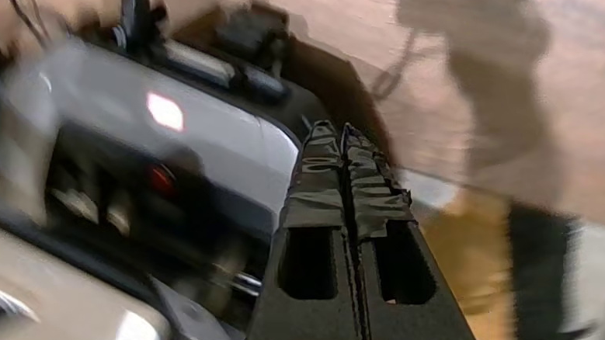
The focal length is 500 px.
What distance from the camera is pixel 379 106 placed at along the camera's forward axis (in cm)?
65.4

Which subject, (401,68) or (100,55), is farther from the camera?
(401,68)

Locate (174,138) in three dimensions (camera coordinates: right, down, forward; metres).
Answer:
(-0.123, -0.030, 0.475)

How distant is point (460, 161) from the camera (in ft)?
2.139

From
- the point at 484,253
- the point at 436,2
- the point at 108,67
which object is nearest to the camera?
the point at 108,67

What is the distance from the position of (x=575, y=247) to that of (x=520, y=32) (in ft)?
0.963

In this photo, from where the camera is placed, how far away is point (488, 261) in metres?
0.712

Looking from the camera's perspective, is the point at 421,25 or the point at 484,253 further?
the point at 484,253

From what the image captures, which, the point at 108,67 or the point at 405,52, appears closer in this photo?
the point at 108,67

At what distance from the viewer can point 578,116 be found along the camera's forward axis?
0.577m

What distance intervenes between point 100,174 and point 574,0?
535 mm

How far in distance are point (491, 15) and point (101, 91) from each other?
0.421 m

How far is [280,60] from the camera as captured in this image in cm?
59.3

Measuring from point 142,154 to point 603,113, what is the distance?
1.659 feet

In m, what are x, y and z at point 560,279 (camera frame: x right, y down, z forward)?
(0.351, 0.148, 0.686)

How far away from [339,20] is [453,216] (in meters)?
0.308

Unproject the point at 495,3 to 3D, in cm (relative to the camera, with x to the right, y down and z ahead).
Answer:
(21.1, -18.2, 55.0)

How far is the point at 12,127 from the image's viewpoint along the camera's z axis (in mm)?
534

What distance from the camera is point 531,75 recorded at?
1.880ft

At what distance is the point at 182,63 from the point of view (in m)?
0.479

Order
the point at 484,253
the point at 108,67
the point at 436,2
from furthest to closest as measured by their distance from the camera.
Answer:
the point at 484,253 → the point at 436,2 → the point at 108,67

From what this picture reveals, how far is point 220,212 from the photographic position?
1.664 ft

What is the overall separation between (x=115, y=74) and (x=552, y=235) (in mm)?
565
